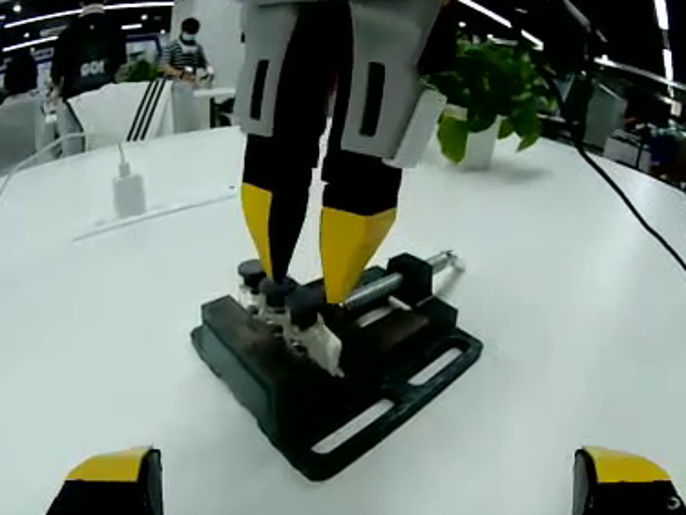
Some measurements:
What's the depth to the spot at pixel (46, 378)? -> 19.0 centimetres.
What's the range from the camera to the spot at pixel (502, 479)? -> 15.9 centimetres.
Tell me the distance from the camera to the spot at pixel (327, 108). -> 16.2 centimetres.
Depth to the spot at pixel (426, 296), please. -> 26.4 centimetres.
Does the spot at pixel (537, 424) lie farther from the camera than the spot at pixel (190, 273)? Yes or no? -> No.
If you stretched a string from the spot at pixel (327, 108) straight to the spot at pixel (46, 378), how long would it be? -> 23.7 centimetres.
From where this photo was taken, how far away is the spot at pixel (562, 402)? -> 20.6 centimetres.
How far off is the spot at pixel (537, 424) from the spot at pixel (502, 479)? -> 4.8 centimetres.
